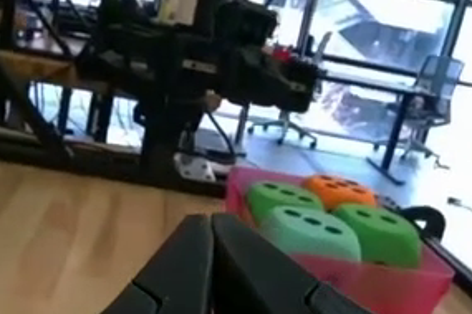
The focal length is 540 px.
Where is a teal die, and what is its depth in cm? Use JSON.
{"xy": [302, 230], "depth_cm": 48.6}
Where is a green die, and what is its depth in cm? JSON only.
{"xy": [269, 195], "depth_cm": 56.7}
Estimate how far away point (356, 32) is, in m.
4.863
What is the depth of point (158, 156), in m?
0.779
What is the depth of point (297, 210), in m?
0.534
